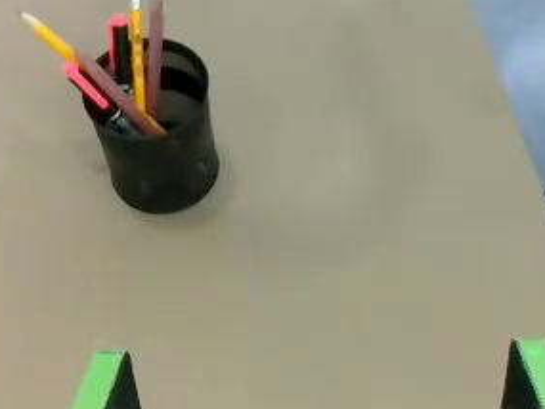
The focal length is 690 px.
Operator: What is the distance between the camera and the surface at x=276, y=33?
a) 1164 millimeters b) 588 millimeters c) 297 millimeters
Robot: b
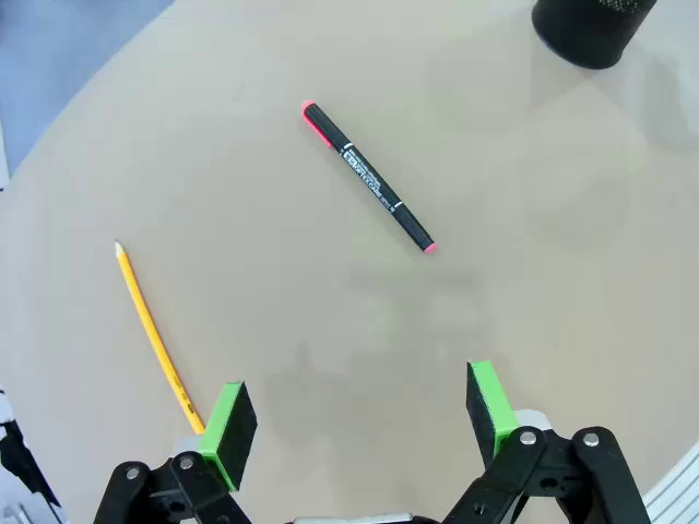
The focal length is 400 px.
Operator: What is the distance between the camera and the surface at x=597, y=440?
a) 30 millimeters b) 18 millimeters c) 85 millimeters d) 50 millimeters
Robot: c
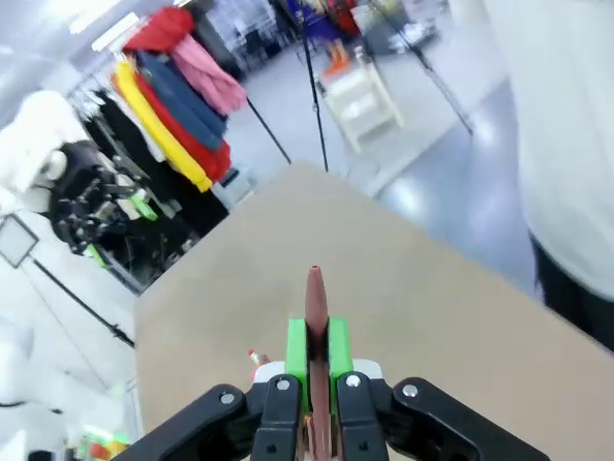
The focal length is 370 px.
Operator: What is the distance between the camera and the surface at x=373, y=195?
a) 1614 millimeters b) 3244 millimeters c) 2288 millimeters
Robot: c
